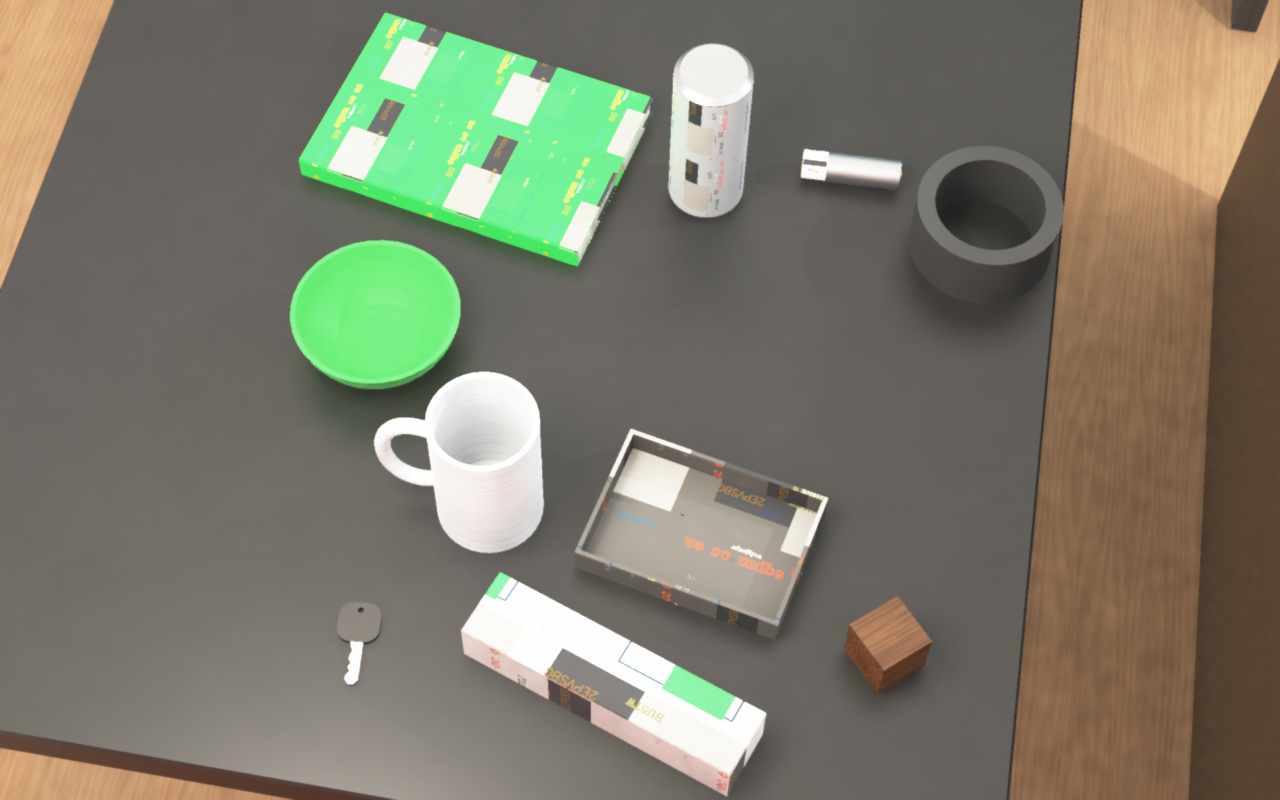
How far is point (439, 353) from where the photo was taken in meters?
1.41

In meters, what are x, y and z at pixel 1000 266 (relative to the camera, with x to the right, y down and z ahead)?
(0.243, -0.090, 1.448)

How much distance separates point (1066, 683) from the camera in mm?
2132

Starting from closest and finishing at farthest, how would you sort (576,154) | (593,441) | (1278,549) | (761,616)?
(761,616) < (593,441) < (576,154) < (1278,549)

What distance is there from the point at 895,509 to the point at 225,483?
439mm

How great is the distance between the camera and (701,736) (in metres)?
1.28

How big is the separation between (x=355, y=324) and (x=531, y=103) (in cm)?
21.6

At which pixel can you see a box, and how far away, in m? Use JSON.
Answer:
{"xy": [613, 683], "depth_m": 1.300}

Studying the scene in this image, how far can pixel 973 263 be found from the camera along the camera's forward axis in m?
1.45

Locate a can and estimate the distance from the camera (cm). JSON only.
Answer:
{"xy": [709, 129], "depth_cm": 142.9}

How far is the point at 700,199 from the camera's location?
1498mm

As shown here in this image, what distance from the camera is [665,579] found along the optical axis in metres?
1.37

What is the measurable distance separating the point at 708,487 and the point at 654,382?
8.9 cm

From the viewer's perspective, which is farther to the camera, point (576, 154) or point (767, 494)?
point (576, 154)

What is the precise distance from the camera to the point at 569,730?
4.343ft

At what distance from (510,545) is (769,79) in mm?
427

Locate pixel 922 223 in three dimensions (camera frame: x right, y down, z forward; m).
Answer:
(0.193, -0.120, 1.465)

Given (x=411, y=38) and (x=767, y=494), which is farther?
(x=411, y=38)

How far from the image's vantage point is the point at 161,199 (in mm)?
1522
